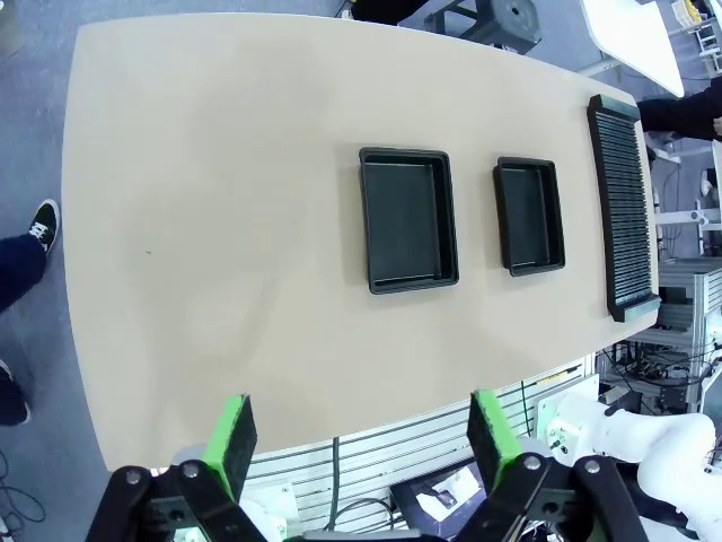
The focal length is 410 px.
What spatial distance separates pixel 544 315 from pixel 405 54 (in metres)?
0.50

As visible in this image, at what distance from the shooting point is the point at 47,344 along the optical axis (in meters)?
1.06

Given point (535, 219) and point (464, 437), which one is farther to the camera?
point (464, 437)

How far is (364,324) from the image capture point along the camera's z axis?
548 mm

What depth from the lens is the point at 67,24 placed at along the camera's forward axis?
0.99m

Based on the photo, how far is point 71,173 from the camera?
0.39m

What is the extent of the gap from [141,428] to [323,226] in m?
0.35

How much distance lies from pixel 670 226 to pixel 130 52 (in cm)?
335.8

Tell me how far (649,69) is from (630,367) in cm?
156.1

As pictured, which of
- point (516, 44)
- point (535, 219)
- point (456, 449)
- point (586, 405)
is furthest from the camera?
point (516, 44)

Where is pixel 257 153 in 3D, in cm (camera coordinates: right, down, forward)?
(-13.0, -15.5, 48.3)

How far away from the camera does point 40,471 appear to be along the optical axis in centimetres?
103.0

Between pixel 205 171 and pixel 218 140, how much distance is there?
42mm

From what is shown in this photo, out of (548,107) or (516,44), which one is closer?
(548,107)

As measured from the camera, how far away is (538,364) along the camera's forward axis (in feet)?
2.23

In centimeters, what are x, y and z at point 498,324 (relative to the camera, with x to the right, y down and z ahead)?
(22.3, 7.9, 63.7)

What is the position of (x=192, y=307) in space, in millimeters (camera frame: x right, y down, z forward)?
(-204, 38, 461)

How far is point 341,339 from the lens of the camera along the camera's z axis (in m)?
0.54

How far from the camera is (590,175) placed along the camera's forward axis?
2.391ft

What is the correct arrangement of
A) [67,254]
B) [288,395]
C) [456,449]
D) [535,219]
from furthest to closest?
[456,449]
[535,219]
[288,395]
[67,254]

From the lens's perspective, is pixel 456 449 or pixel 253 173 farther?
pixel 456 449

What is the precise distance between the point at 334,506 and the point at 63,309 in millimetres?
1076

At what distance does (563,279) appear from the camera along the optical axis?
69.8 centimetres
